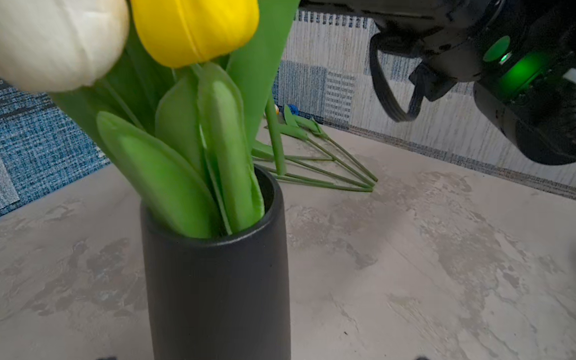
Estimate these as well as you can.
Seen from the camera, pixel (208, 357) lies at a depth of 16.4 cm.
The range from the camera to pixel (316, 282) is 40.3 cm.
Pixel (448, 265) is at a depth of 43.8 cm.
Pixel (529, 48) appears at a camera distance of 20.4 cm.
